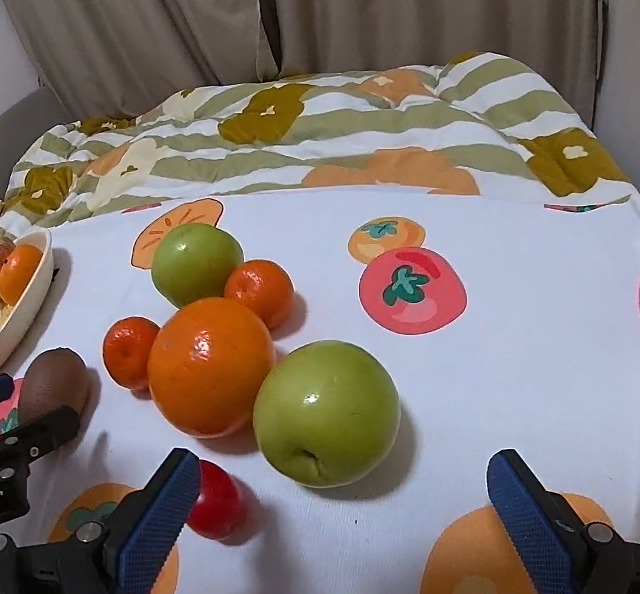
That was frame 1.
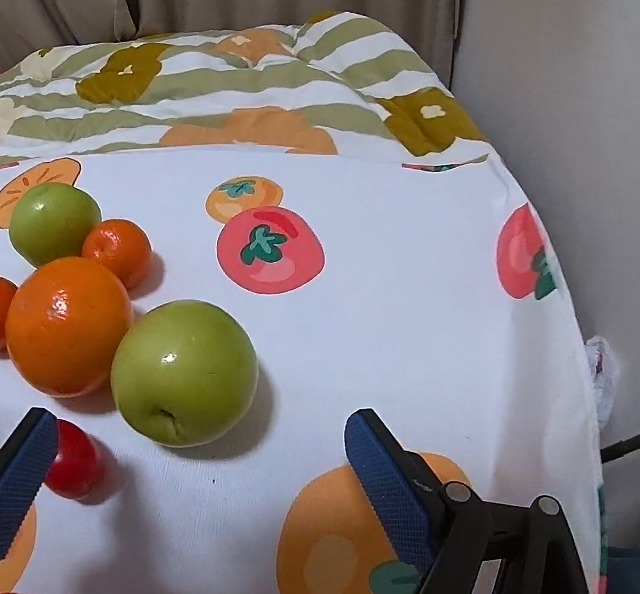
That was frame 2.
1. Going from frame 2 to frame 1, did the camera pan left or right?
left
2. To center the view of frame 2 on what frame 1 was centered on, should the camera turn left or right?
left
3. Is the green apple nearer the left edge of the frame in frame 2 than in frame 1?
yes
